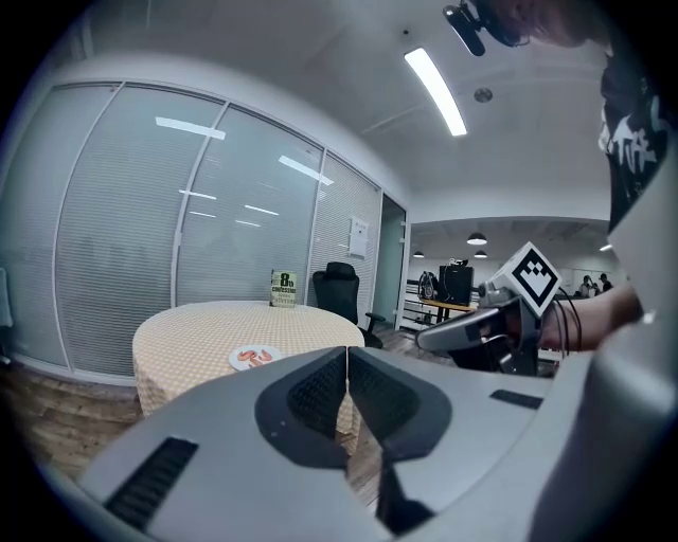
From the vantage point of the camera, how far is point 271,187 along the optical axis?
1.231 m

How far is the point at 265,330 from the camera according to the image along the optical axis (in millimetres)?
621

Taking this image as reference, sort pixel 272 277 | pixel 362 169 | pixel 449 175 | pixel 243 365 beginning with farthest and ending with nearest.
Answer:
pixel 449 175, pixel 362 169, pixel 272 277, pixel 243 365

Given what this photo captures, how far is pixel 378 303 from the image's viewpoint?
287.7cm

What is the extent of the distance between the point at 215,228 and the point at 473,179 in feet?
12.105

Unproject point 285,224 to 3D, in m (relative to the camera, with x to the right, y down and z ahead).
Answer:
(-0.490, -0.403, 1.350)

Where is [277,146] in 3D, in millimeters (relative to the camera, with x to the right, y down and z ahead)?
(-589, -1146, 1206)

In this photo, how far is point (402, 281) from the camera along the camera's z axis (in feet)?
9.398

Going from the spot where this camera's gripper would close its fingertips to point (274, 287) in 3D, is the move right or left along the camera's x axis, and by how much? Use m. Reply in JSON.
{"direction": "left", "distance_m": 0.448}

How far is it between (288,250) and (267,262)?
22.1cm

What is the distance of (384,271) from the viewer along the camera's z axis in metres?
2.885

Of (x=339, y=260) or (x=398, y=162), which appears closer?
(x=339, y=260)

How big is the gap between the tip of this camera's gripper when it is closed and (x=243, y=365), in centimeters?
41.2

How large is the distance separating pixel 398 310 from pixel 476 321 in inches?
116.46

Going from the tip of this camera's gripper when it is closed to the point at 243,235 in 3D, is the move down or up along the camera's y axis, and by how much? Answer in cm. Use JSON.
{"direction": "up", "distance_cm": 32.3}

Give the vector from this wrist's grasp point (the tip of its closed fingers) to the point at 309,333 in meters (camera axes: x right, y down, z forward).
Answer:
(-0.142, 0.224, 0.550)

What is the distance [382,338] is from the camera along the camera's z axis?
240.2 cm

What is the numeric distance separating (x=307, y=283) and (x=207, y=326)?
102.9 centimetres

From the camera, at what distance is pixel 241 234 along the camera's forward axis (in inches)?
43.51

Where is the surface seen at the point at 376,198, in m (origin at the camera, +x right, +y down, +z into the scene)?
(0.531, -1.067, 2.228)

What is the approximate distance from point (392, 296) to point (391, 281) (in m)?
0.299

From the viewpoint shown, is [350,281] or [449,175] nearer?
[350,281]

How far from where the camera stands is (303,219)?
1.470m

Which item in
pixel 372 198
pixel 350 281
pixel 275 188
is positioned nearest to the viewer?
pixel 275 188

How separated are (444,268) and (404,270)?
104.7 cm

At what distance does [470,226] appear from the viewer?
2.529m

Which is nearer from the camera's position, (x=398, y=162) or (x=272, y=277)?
(x=272, y=277)
